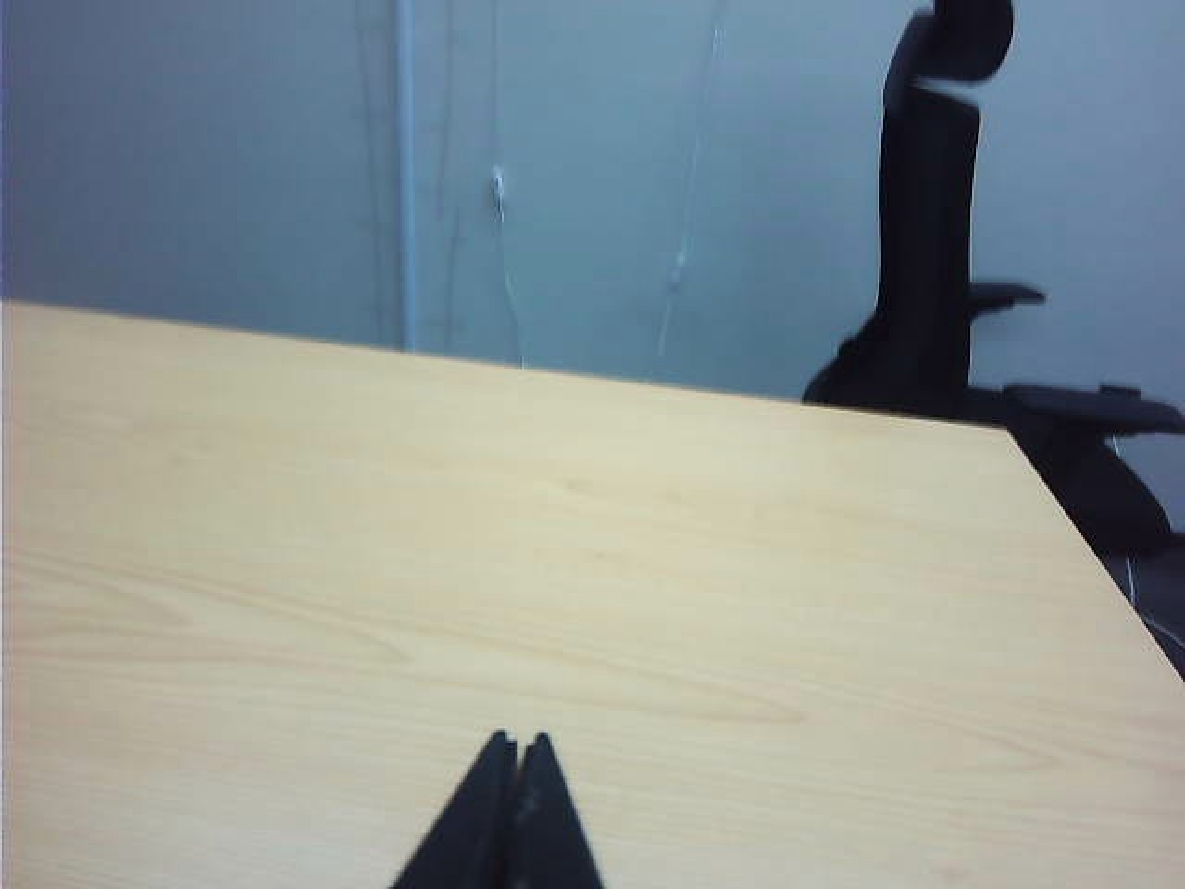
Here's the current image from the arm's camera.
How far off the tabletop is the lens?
The camera is at 0.290 meters.
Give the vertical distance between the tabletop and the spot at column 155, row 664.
It's 0.000 meters up.
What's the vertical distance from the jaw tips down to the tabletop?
The drop is 0.214 meters.
